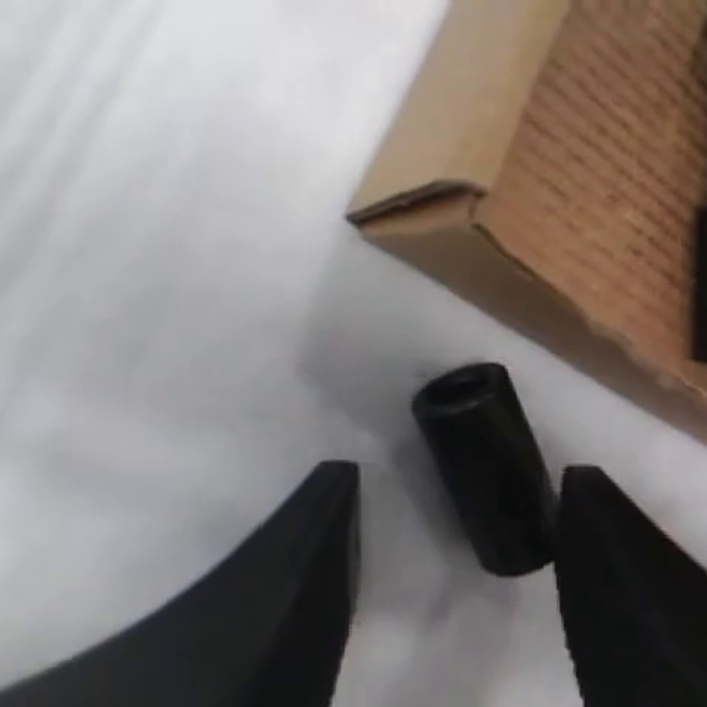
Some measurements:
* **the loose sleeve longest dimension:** 3.6 cm
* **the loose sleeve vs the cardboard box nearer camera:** The cardboard box
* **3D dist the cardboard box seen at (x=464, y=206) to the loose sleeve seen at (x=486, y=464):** 4.5 cm
